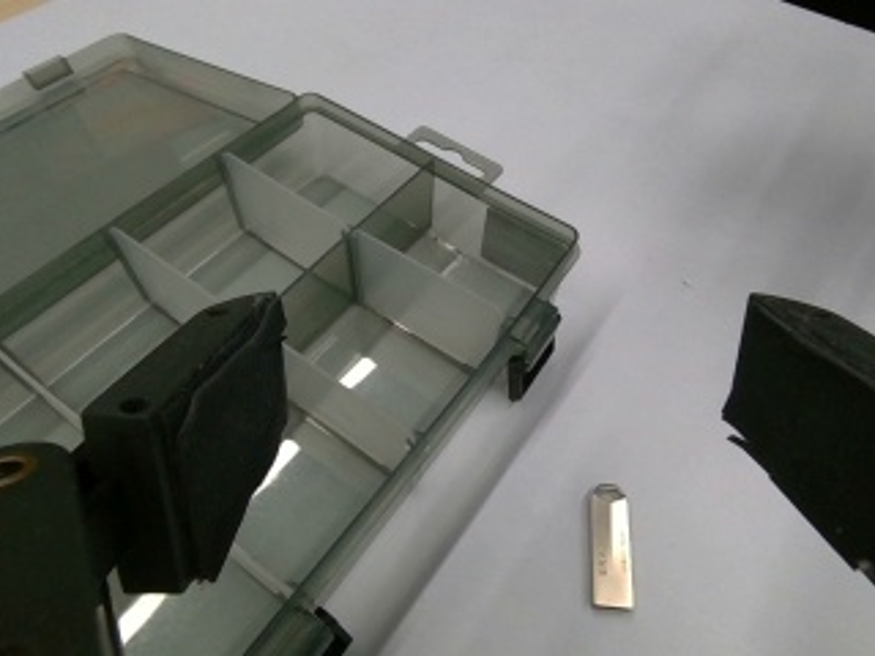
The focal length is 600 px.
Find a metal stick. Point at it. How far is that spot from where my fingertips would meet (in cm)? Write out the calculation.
Where the fingertips would meet: at (526, 338), depth ≈ 11.2 cm
Metal stick: at (611, 548), depth ≈ 18.9 cm
Ahead = object depth − fingertip depth = 18.9 − 11.2 = 7.7 cm
Right of the fingertips ≈ 3.4 cm
Down from the fingertips ≈ 6.8 cm
Straight-line distance = √(ahead² + right² + down²) = √(7.7² + 3.4² + 6.8²) = 10.8 cm
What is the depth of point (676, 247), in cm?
27.0
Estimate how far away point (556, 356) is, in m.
0.231
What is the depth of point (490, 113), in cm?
31.3
